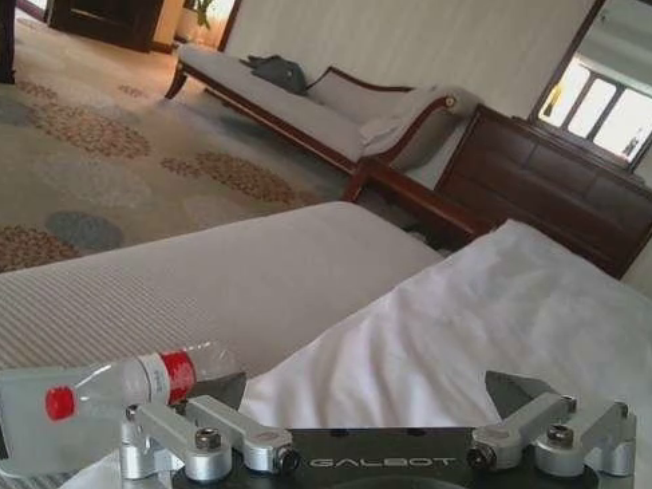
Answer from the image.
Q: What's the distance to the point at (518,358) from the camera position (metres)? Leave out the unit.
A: 0.734
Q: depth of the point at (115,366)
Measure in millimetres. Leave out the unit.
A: 582
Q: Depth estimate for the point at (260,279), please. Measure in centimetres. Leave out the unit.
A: 101.6
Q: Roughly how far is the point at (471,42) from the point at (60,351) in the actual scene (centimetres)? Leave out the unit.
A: 341.1
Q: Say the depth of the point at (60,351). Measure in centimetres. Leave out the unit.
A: 64.2
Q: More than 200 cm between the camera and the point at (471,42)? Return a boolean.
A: True
